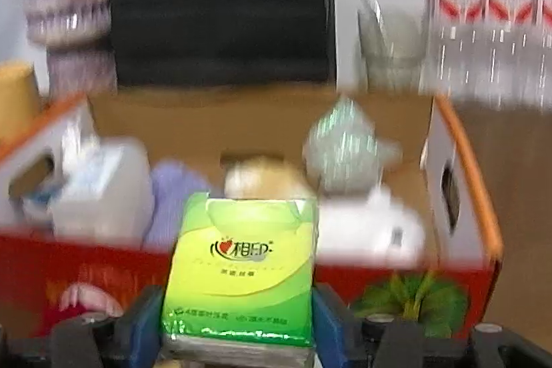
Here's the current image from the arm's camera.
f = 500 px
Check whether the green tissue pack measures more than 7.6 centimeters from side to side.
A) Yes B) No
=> B) No
